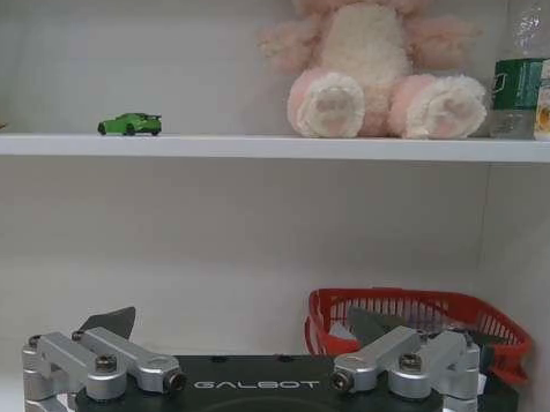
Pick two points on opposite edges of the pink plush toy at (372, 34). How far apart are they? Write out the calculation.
Real span ≈ 23.5 cm
Edge pixels: (264, 34), (475, 34)
Apparent span = 475 - 264 = 211 px
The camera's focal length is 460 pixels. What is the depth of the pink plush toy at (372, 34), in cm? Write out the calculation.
Depth = focal length × real span / apparent span = 460 × 23.5 / 211 = 51.2 cm
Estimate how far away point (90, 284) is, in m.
0.728
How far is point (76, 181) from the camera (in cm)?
69.9
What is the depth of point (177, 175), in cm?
68.4
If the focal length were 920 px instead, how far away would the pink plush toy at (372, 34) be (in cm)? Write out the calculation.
Depth = focal length × real span / apparent span = 920 × 23.5 / 211 = 102.5 cm
